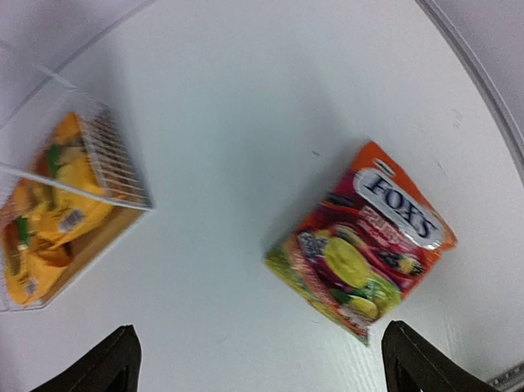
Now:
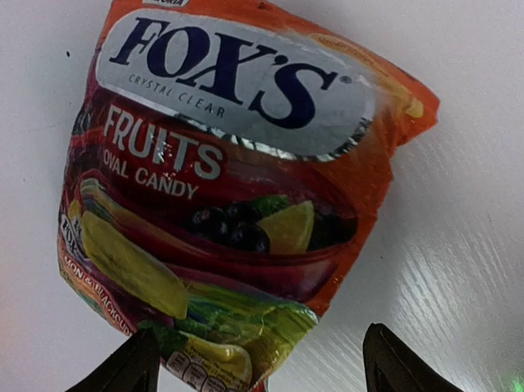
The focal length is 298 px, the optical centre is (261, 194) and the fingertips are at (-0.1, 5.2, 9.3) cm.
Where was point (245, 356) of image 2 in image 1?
[375, 308]
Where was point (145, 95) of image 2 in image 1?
[383, 210]
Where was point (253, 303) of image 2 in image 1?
[389, 286]
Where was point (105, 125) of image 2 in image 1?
[361, 211]
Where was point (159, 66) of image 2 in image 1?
[388, 202]
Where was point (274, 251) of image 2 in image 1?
[400, 271]
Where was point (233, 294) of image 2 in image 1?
[386, 281]
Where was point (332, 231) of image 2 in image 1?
[416, 271]
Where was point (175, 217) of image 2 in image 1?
[378, 250]
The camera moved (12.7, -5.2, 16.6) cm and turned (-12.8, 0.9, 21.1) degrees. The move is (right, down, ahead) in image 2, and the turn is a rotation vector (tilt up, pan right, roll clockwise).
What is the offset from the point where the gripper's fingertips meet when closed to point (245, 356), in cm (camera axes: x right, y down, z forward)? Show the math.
Same point in image 1: (375, 308)
Lens distortion: significant, but it mostly cancels in the depth
Without the rotation = (375, 308) rotated by (12.8, -0.9, -21.1) degrees = (385, 193)
Shift in y = 193 − 356 = -163 px
Pixels from centre = 193 − 194 = -1 px
Depth = (focal length × move down − pixels from centre × move ahead) ÷ shift = (298 × (-5.2) − (-1) × 16.6) ÷ (-163) = (-1549.6 − (-16.6)) ÷ (-163) = -1533 ÷ (-163) = 9.4 cm
Right of the camera ≈ -0.6 cm
Down from the camera ≈ 5.7 cm
From the fingertips = (right, down, depth) − fingertips = (-0.6, 5.7, 9.4) − (-0.1, 5.2, 9.3) = (-0.5, 0.5, 0.1) cm
Between the fingers? yes
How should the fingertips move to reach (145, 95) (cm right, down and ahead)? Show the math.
Same point in image 1: (383, 210)
Lens distortion: too large to triangulate
Estimated depth ≈ 8.0 cm
Right of the camera ≈ -3.4 cm
Down from the camera ≈ -2.9 cm
From the fingertips = (right, down, depth) − fingertips = (-3.4, -2.9, 8.0) − (-0.1, 5.2, 9.3) = (-3.3, -8.1, -1.3) cm
Between the fingers? no
